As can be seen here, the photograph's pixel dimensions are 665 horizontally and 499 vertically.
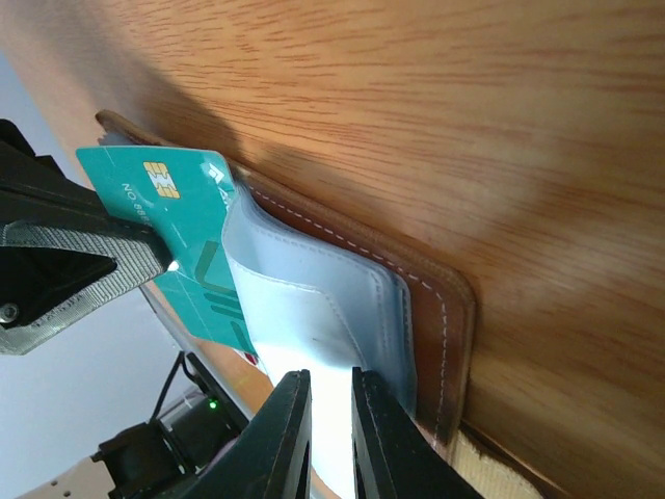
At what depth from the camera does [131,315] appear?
71.7 cm

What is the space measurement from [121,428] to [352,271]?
2.870ft

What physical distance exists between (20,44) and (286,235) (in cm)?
33.2

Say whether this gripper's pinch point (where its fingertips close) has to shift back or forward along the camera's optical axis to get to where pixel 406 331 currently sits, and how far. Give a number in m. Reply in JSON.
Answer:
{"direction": "back", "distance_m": 0.020}

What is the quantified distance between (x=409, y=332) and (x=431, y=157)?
36 mm

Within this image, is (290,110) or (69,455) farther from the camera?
(69,455)

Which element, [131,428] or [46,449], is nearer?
[131,428]

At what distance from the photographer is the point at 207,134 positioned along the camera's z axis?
0.351 feet

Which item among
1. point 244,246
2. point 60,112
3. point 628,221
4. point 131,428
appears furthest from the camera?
point 131,428

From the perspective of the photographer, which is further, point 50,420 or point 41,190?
point 50,420

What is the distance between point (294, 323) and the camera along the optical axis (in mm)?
99

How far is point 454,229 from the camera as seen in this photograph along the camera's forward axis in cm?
5.6

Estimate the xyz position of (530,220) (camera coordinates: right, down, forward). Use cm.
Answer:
(2.3, -0.3, 4.6)

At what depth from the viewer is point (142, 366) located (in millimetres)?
762

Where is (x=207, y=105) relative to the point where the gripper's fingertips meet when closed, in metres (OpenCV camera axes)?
(-0.030, -0.067, 0.002)

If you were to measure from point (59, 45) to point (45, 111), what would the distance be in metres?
0.28

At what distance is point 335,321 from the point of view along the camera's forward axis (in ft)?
0.28

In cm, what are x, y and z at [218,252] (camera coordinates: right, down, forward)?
(-3.2, 0.2, 11.9)

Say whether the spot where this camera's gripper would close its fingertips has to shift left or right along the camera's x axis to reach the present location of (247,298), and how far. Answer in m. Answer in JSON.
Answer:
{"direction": "left", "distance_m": 0.022}

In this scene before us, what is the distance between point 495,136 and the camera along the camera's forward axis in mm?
44

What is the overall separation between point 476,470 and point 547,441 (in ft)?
0.09

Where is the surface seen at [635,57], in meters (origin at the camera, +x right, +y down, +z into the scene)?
(0.023, -0.014, 0.031)

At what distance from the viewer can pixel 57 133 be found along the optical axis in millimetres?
434

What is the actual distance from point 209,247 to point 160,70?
0.164 ft

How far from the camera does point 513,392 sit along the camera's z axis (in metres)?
0.07

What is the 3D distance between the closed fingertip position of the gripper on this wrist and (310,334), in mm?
14

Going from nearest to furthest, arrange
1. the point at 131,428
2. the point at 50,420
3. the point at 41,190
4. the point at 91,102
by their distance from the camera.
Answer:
the point at 41,190
the point at 91,102
the point at 131,428
the point at 50,420
